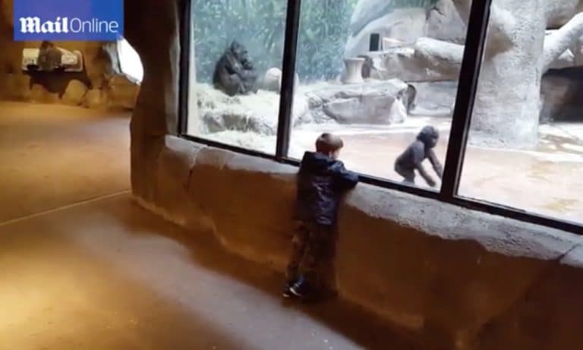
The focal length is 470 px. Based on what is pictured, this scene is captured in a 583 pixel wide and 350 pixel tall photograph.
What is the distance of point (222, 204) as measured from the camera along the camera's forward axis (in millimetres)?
2996

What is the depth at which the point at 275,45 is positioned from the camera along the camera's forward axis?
2.91 metres

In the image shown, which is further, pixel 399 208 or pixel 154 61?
pixel 154 61

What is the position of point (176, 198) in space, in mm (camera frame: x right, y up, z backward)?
(-812, -166, -3346)

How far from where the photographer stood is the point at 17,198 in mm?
3844

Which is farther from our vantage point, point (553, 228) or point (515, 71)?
point (515, 71)

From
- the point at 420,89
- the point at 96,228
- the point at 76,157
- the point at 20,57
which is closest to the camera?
the point at 420,89

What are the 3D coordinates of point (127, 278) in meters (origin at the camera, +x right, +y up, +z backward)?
(-0.90, -0.57, -2.60)

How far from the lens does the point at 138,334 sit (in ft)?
6.84

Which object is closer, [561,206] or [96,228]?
[561,206]

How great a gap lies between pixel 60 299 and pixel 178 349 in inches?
30.2

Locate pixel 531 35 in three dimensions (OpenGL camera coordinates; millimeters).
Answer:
(1498, 871, -2955)

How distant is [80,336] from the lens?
6.71 feet

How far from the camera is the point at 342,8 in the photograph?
2785mm

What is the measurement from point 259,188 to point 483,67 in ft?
4.40

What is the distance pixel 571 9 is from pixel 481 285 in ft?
5.25

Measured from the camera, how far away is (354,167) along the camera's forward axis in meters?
2.54

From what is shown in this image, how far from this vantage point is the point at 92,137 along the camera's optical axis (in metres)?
6.34

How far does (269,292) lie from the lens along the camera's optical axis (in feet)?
8.21

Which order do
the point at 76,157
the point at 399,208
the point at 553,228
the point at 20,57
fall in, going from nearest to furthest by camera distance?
the point at 553,228 → the point at 399,208 → the point at 76,157 → the point at 20,57

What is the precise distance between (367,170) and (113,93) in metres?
8.03

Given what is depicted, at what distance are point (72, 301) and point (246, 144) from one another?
1369 mm

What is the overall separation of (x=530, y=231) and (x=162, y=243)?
2180 mm
